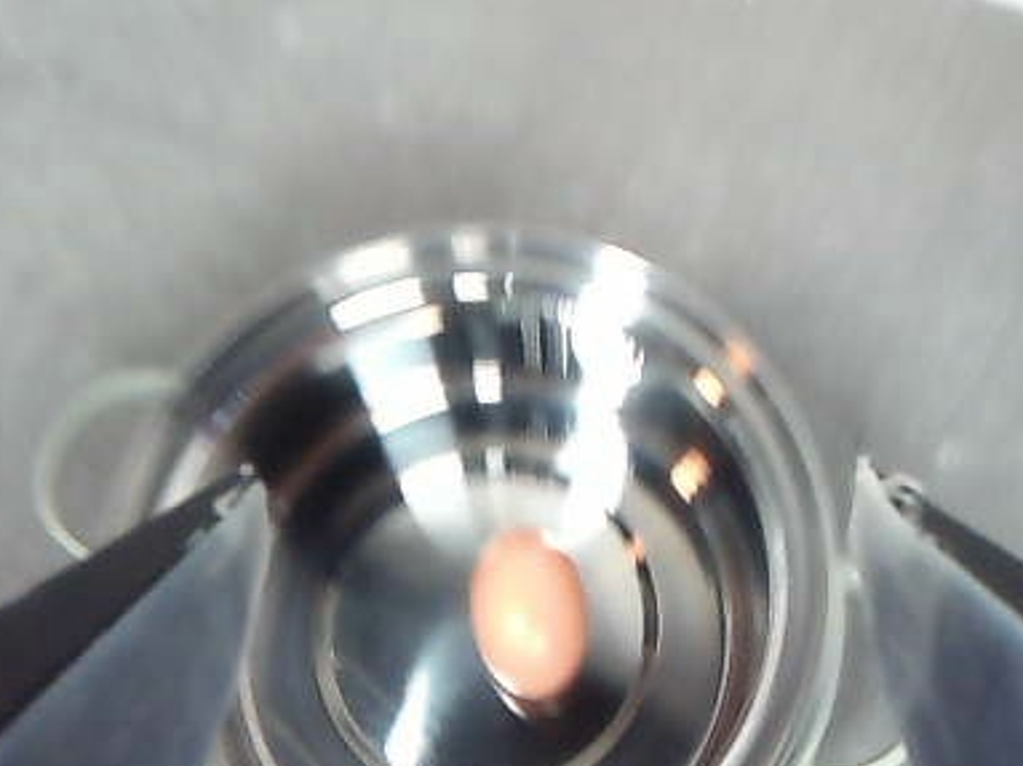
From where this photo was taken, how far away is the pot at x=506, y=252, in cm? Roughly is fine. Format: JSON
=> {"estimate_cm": 43}
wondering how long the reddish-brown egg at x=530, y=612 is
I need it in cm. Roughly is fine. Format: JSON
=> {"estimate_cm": 7}
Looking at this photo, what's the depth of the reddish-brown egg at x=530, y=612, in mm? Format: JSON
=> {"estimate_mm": 437}
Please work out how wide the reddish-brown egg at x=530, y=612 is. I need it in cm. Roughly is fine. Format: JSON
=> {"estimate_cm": 4}
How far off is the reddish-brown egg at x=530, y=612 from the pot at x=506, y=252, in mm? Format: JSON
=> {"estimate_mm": 131}
